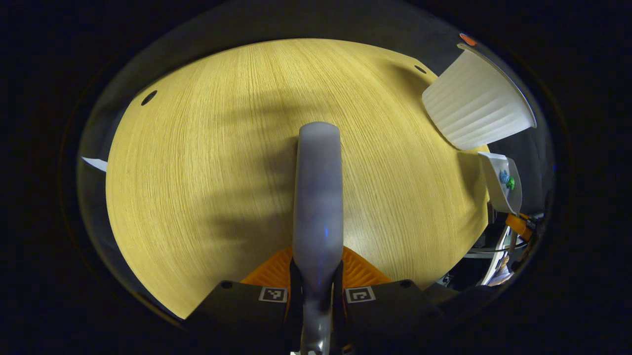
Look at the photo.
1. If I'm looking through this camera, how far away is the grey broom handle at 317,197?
9.9 centimetres
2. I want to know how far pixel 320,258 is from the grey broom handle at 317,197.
4.5 centimetres
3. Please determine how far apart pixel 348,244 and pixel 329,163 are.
9.4 centimetres
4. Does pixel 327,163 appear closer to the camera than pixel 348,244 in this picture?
yes
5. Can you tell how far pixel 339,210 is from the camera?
10.3 centimetres
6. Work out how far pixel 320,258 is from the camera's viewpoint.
8.9 centimetres
